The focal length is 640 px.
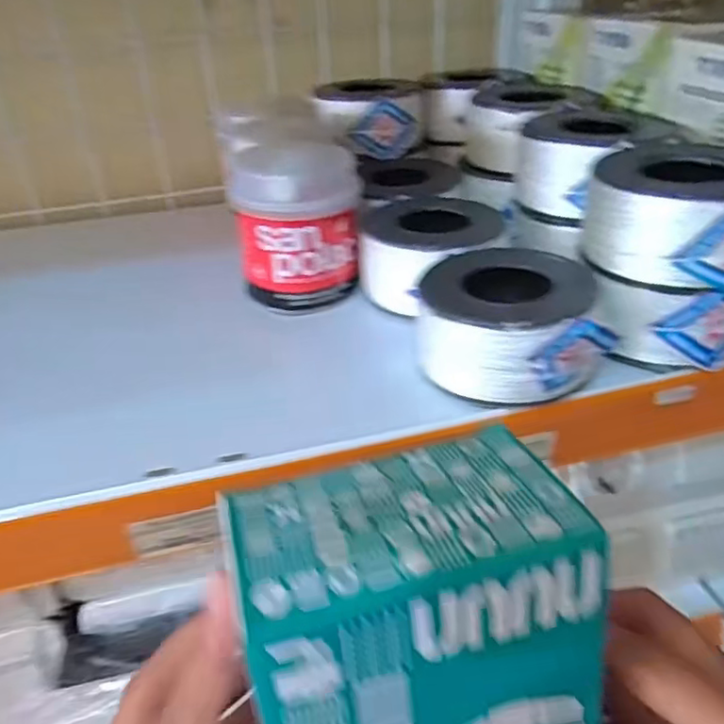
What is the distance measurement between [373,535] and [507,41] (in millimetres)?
525

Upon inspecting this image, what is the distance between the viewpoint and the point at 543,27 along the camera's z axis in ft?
1.60

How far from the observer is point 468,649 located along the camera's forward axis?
0.468ft

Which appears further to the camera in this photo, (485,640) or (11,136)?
(11,136)

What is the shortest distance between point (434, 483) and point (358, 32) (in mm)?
466

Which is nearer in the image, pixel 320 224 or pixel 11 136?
pixel 320 224

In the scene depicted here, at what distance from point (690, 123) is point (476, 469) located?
0.974 ft

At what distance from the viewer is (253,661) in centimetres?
12.8

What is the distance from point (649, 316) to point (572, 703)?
186 millimetres

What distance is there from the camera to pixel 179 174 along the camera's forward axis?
53.6 cm

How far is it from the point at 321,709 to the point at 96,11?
0.50m

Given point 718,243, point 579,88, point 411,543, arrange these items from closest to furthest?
point 411,543 → point 718,243 → point 579,88

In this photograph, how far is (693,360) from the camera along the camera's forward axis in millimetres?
299

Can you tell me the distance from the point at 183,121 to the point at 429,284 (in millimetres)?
316

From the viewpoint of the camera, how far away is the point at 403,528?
147mm

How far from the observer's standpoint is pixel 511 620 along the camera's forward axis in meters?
0.14

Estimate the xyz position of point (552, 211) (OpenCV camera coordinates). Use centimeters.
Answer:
(10.7, -8.5, 35.8)

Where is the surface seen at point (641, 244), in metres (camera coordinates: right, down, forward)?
(0.122, -0.051, 0.278)

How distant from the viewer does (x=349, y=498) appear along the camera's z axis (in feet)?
0.53

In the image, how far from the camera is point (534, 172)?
363mm

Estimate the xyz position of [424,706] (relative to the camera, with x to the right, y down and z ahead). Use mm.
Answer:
(15, 80, 147)

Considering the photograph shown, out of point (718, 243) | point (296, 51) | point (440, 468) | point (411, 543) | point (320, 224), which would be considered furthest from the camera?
point (296, 51)

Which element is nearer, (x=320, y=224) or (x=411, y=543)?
(x=411, y=543)
